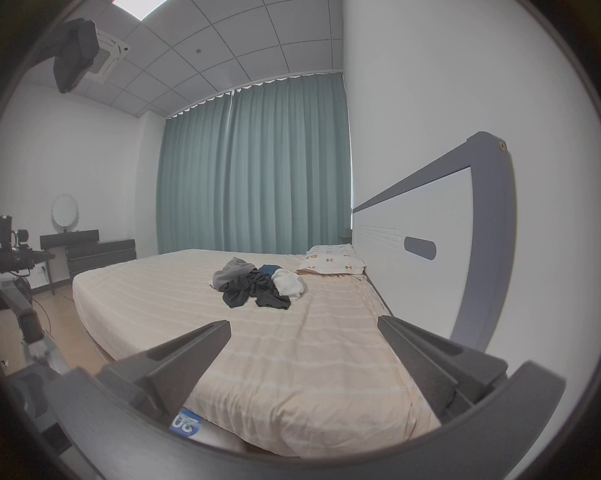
Comparing the surface at (322, 356) and the surface at (279, 313), the smaller distance from the camera belongs to the surface at (322, 356).
Between the surface at (281, 190) and the surface at (164, 203), the nearer to the camera turns out to be the surface at (281, 190).
From the viewpoint of this photo, the surface at (246, 357) is 34 centimeters away.
The z-distance from the camera to the surface at (356, 207) is 132 centimeters.
The segment joining the surface at (279, 313) and the surface at (246, 357) has a length of 23 centimeters.
The estimated depth of the surface at (162, 194) from the camera is 232 centimeters.
